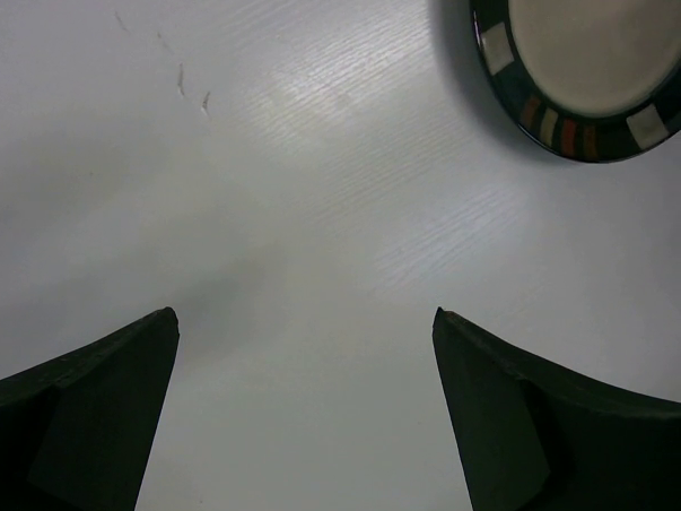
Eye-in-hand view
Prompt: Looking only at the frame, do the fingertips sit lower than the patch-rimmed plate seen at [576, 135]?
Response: yes

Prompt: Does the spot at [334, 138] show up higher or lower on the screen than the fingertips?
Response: higher

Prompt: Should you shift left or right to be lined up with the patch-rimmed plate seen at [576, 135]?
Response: right

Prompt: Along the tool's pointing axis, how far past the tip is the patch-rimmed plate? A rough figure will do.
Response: 181 millimeters

